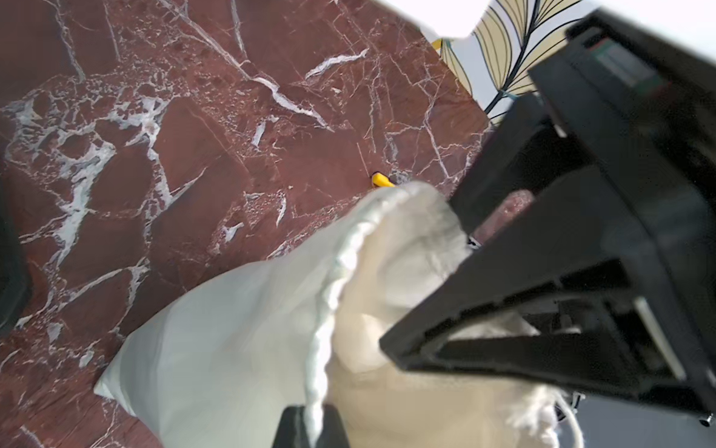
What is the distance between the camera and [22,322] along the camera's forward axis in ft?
0.945

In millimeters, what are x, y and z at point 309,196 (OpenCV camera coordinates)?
(-57, -30, 461)

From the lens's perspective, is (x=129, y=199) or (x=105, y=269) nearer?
(x=105, y=269)

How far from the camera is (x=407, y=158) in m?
0.565

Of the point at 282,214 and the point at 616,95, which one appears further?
the point at 282,214

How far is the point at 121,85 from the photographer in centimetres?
37.1

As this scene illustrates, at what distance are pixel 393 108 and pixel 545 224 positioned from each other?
1.647 ft

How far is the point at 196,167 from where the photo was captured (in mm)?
395

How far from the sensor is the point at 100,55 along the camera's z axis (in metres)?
0.366

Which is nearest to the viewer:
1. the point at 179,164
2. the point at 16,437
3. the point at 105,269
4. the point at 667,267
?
the point at 667,267

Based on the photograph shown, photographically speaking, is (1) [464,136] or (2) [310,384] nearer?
(2) [310,384]

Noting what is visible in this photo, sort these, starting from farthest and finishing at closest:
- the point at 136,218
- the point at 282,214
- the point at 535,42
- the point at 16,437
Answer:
1. the point at 535,42
2. the point at 282,214
3. the point at 136,218
4. the point at 16,437

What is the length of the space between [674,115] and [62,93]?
1.410ft

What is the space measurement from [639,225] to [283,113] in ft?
1.413

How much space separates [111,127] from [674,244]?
411 mm

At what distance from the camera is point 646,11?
6.8 cm

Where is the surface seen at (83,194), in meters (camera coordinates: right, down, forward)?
(-0.242, -0.024, 0.331)

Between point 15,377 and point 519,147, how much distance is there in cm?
35.9

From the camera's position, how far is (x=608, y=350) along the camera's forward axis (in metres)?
0.123

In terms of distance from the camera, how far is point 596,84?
0.112 m

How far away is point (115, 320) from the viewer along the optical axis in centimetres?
32.4

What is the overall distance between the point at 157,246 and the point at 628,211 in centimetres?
35.9

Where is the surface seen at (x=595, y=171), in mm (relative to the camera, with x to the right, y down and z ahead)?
(51, -11, 95)
